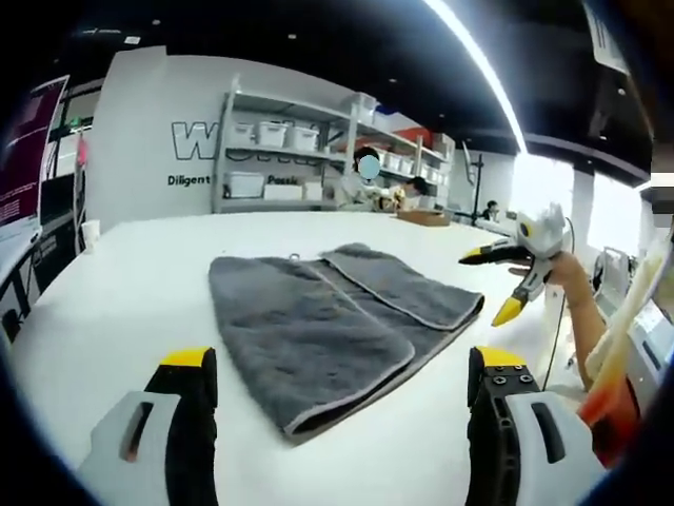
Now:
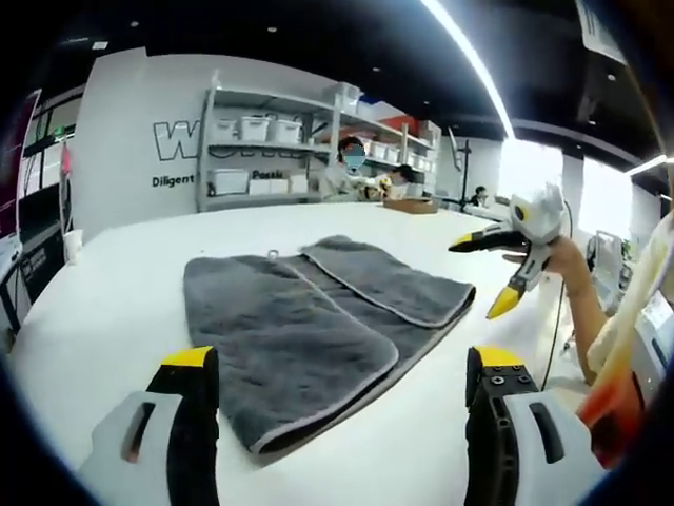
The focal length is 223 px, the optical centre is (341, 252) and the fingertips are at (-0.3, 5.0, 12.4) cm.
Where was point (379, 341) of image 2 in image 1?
[397, 338]
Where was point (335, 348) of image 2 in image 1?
[359, 343]
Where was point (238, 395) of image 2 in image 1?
[271, 382]
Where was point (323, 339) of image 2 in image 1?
[349, 335]
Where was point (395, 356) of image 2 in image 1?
[412, 352]
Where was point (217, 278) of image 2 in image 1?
[244, 277]
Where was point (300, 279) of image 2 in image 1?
[323, 282]
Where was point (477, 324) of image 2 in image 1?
[484, 330]
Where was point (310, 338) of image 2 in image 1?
[336, 334]
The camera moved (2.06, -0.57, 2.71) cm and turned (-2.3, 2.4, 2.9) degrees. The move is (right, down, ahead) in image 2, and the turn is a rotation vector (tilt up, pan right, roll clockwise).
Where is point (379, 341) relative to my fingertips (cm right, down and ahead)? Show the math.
Same point in image 1: (397, 338)
Lens distortion: too large to triangulate
Depth by eye ≈ 21.7 cm
Right of the camera ≈ 4.0 cm
Down from the camera ≈ 9.2 cm
From the fingertips = (right, down, depth) − fingertips = (4.0, 9.2, 21.7) − (-0.3, 5.0, 12.4) = (4.3, 4.2, 9.3) cm
Between the fingers? no
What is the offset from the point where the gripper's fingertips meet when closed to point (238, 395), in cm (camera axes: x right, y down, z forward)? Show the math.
Same point in image 1: (271, 382)
Lens distortion: too large to triangulate
Depth by eye ≈ 13.9 cm
Right of the camera ≈ -8.3 cm
Down from the camera ≈ 11.6 cm
From the fingertips = (right, down, depth) − fingertips = (-8.3, 11.6, 13.9) − (-0.3, 5.0, 12.4) = (-8.0, 6.6, 1.5) cm
Between the fingers? no
